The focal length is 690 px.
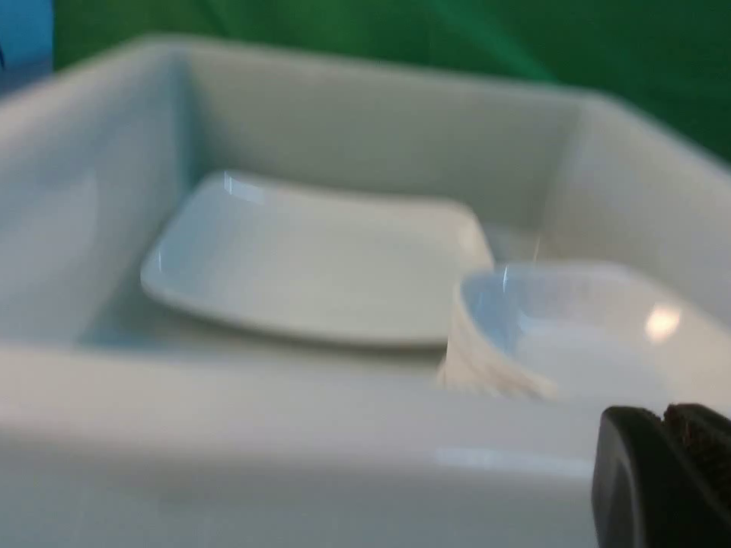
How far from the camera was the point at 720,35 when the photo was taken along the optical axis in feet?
1.949

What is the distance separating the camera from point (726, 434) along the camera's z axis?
0.100m

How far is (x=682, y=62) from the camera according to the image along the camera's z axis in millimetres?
605

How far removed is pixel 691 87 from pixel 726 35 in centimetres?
5.0

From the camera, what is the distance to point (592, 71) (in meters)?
0.613

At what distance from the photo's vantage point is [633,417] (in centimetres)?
10.6

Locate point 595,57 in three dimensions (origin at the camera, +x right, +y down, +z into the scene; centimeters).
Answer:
(20.3, -19.2, 60.8)

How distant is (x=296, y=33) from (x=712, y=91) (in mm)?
374

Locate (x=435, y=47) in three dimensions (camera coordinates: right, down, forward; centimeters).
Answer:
(6.1, -19.9, 60.5)

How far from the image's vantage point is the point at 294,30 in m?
0.603

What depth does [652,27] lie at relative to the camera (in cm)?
59.5

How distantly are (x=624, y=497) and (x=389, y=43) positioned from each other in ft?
1.834

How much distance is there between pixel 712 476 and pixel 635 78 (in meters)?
0.592

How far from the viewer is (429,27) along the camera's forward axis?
0.599 m

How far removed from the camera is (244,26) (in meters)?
0.603

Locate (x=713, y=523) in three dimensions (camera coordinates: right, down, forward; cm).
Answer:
(4.3, 3.1, 8.4)
